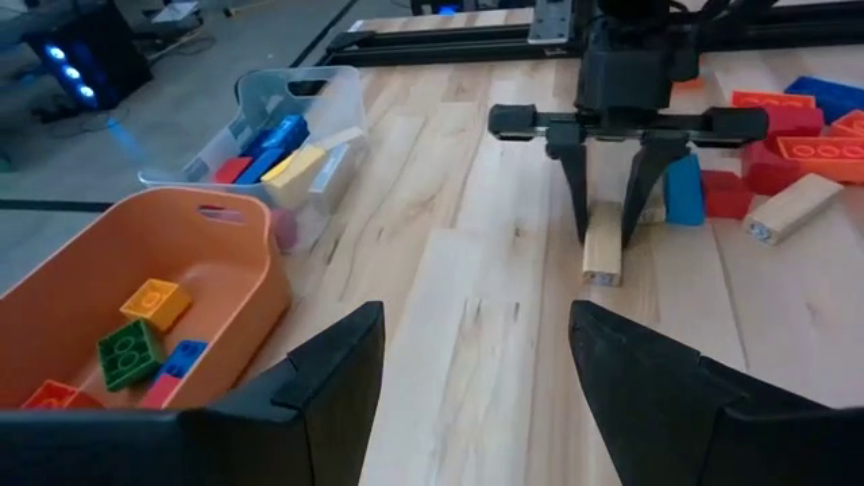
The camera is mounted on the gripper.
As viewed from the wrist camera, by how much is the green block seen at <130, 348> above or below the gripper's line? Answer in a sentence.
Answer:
Jog 11.4 centimeters down.
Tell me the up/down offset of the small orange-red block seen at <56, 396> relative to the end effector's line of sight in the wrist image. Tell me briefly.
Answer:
Just 13.5 centimeters down.
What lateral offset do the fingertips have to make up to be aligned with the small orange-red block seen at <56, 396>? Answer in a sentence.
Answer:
My estimate is 26.2 centimeters to the left.
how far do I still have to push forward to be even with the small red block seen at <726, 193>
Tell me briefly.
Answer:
Estimated 22.9 centimeters.
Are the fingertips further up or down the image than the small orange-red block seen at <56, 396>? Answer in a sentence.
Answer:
The fingertips are further up in the image.
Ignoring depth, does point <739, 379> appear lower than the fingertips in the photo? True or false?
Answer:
True.
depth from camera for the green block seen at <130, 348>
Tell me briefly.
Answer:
Close to 30.1 centimeters.
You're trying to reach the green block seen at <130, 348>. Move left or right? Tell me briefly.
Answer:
Left!
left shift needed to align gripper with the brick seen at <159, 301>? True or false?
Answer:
true
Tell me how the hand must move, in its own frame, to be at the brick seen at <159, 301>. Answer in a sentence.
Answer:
You'd move 22.0 centimeters to the left, 9.6 centimeters down and 19.8 centimeters forward.
